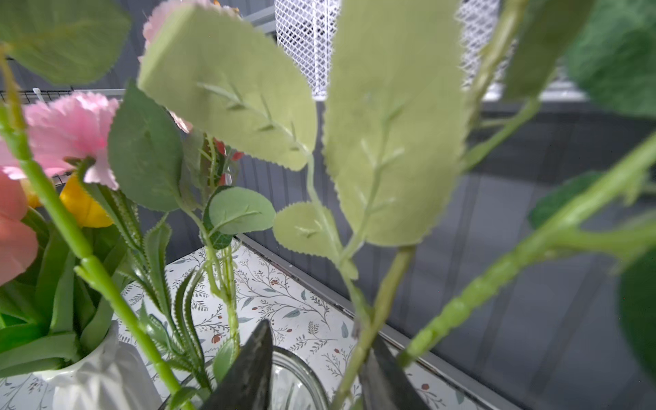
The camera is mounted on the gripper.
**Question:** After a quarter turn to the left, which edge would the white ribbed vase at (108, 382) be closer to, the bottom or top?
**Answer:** Bottom

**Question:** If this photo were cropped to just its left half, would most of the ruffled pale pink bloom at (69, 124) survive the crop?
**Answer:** Yes

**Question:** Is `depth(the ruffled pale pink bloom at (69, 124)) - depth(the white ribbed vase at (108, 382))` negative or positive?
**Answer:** Negative

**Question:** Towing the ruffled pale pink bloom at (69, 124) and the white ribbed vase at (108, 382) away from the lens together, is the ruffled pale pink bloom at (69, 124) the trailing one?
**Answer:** Yes

